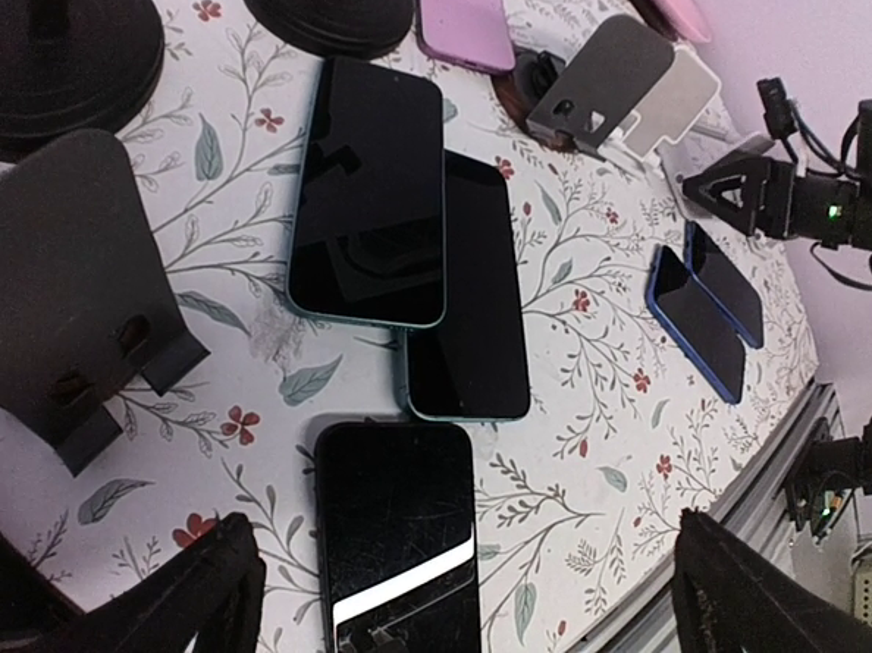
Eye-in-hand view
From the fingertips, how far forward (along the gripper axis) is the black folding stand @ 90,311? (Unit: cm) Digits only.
4
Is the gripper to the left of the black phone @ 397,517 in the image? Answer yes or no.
no
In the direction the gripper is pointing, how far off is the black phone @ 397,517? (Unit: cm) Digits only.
7
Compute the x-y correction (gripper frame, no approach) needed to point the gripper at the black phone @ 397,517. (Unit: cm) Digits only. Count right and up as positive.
[-3, -8]
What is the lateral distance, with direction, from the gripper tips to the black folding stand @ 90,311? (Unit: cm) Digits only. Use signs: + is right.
-11
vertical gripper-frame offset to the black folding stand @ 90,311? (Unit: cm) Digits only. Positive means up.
3
